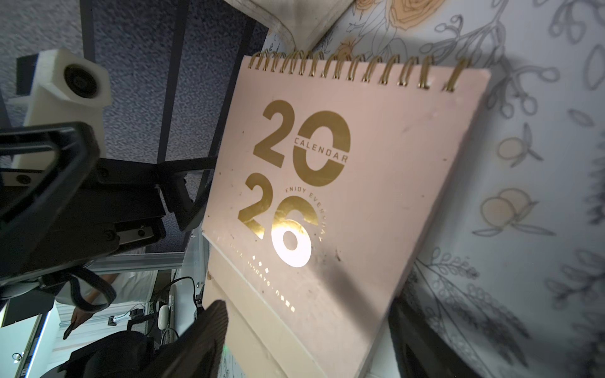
Wrist camera up/down from the gripper's centerline toward the calendar at 343,197	up
the calendar at 343,197 left or right of hand	right
